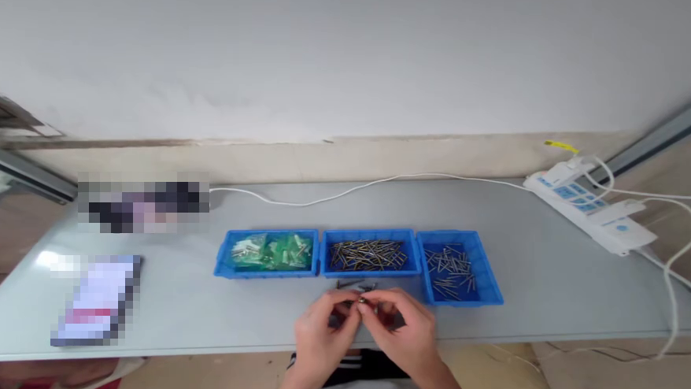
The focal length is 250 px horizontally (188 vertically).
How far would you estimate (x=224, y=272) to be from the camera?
355 mm

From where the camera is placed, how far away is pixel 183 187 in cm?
46.0

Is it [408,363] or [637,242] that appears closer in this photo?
[408,363]

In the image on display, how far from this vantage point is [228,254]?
1.223ft

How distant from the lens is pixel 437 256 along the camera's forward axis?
38.7 cm

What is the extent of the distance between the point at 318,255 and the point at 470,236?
0.806 feet

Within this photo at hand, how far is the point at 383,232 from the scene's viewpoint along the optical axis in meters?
0.401

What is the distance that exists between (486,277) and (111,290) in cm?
60.6

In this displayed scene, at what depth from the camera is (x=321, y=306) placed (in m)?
0.266

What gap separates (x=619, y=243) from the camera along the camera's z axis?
0.398 m

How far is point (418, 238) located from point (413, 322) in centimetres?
16.1

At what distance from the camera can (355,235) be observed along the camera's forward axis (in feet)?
1.307

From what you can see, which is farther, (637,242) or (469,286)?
(637,242)

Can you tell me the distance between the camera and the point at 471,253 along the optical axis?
378 millimetres

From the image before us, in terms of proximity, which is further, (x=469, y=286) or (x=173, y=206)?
(x=173, y=206)

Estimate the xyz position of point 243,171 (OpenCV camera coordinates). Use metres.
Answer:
(-0.201, -0.056, 0.507)

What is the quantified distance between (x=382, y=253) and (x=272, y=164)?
0.991 ft

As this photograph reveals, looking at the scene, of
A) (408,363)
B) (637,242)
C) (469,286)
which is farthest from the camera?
(637,242)

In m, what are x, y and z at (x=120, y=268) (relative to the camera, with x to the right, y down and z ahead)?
(-0.385, 0.168, 0.414)

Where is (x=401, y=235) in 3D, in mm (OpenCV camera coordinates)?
(94, 92, 401)

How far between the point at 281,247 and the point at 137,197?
0.269 meters

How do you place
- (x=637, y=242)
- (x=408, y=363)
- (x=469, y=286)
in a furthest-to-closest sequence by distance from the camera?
(x=637, y=242) → (x=469, y=286) → (x=408, y=363)

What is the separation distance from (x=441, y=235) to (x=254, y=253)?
29.7cm
